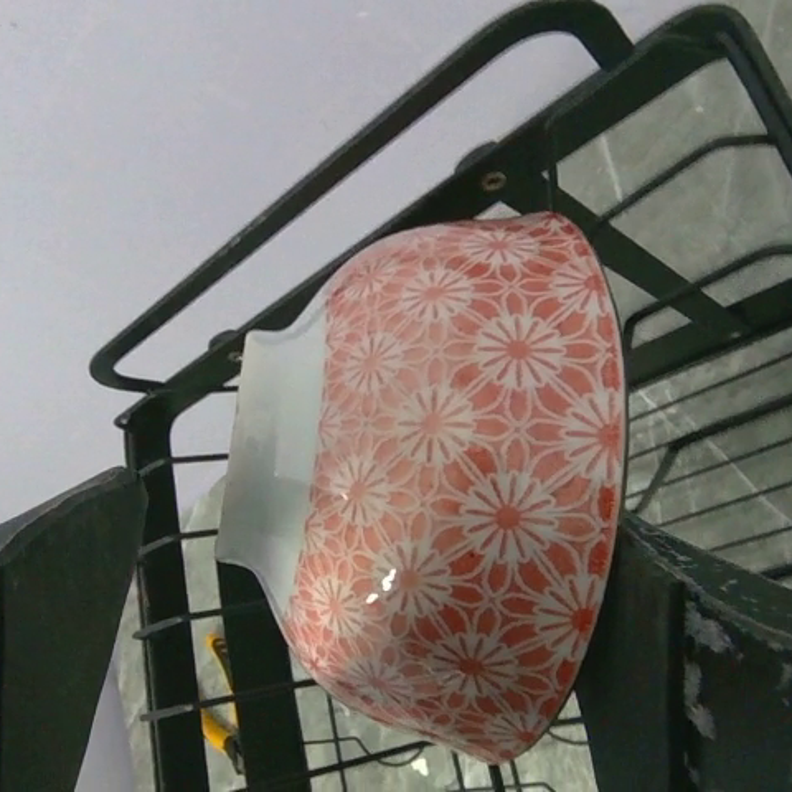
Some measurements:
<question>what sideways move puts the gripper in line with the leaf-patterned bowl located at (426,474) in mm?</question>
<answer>Right 15 millimetres</answer>
